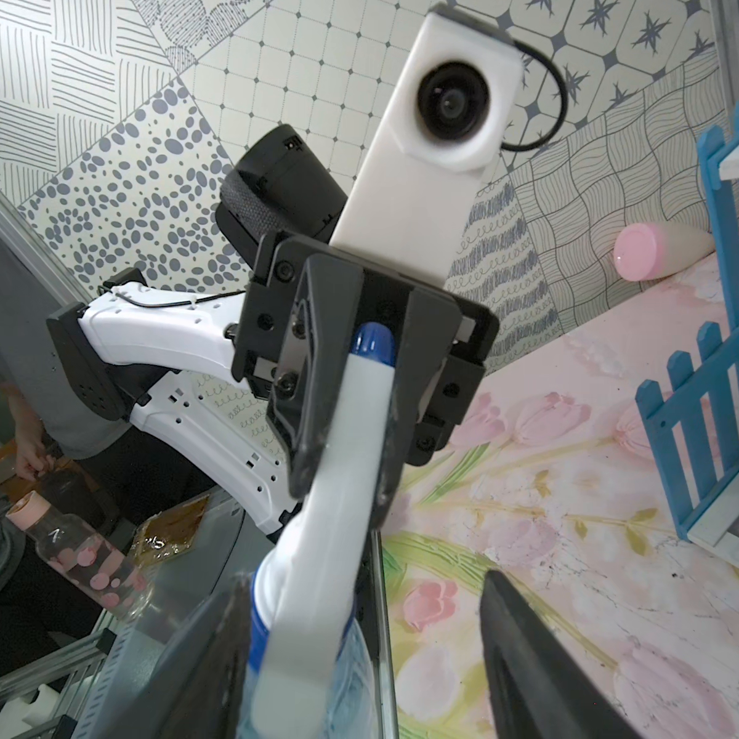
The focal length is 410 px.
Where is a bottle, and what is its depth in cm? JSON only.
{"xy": [80, 555], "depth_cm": 68.0}
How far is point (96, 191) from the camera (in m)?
0.623
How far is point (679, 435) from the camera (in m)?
0.454
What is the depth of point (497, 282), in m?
0.701
